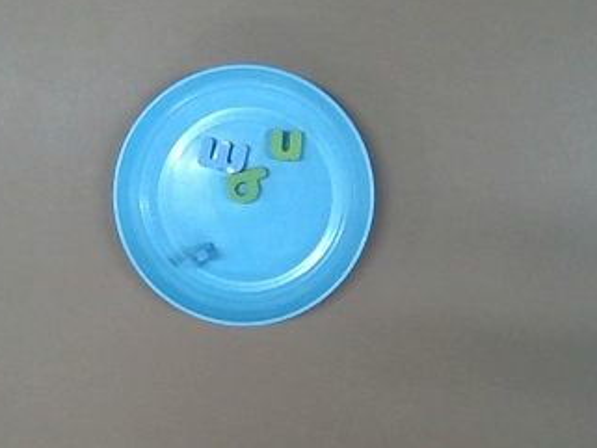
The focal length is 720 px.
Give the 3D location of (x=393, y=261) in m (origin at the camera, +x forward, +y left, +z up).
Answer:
(0.576, -0.073, -0.029)

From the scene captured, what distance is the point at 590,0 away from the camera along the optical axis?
0.559 m

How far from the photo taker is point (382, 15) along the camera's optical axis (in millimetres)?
560

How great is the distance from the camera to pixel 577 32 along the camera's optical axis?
0.561 metres

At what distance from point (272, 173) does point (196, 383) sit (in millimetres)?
183

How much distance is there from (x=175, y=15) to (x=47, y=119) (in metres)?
0.133

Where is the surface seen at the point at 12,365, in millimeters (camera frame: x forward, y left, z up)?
(586, 243, -120)

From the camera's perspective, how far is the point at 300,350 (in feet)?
1.913

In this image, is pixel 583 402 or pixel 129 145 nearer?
pixel 129 145

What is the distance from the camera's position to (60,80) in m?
0.565

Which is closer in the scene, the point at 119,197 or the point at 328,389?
the point at 119,197

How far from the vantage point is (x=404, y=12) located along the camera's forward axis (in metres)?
0.560

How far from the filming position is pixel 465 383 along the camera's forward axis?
23.03 inches

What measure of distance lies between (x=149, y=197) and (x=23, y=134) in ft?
0.391

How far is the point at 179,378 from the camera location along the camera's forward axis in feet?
1.922

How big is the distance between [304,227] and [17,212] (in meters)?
0.236

